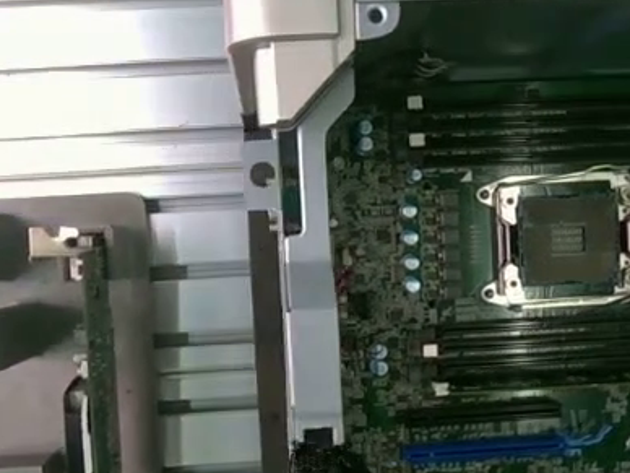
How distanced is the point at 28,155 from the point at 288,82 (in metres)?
0.22

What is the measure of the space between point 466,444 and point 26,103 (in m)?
0.32

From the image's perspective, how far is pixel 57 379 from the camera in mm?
362

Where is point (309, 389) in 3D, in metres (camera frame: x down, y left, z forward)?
(0.050, 0.002, 0.208)

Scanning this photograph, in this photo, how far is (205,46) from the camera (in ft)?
1.24

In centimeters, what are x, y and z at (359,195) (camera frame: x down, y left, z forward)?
(-2.2, -2.5, 36.2)

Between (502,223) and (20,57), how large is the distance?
293mm

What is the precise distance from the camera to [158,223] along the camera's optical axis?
37.3 cm

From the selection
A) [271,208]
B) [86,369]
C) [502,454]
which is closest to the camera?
[271,208]

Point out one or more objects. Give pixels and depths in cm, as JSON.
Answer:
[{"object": "thin dark strip", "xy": [93, 399], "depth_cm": 29.2}]

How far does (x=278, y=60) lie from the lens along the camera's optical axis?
0.700ft

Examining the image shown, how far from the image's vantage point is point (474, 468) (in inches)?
14.25

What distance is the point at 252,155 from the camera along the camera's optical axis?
225mm

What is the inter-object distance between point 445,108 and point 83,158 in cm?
20.9

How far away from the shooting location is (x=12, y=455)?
35.5 cm

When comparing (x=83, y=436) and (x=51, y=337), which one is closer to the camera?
(x=83, y=436)

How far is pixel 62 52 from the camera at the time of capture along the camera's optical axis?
0.37 metres

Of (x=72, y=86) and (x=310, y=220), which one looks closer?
(x=310, y=220)
